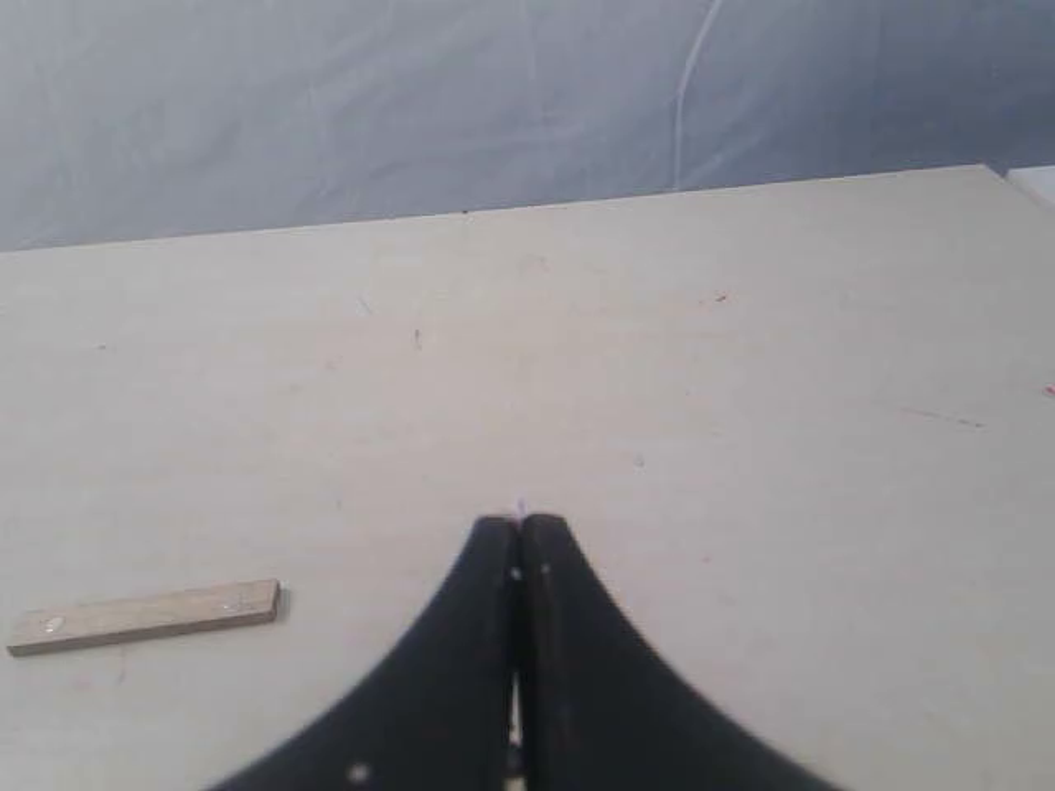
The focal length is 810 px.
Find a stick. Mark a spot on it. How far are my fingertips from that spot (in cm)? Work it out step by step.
Where the fingertips would meet: at (521, 577), depth ≈ 12.0 cm
Stick: at (142, 613), depth ≈ 35.3 cm
Forward = object depth − fingertip depth = 35.3 − 12.0 = 23.3 cm
Right of the fingertips ≈ -16.4 cm
Down from the fingertips ≈ 7.7 cm
Straight-line distance = √(forward² + right² + down²) = √(23.3² + (-16.4)² + 7.7²) = 29.5 cm
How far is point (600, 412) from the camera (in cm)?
45.1
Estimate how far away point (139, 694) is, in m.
0.33
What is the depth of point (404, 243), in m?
0.66
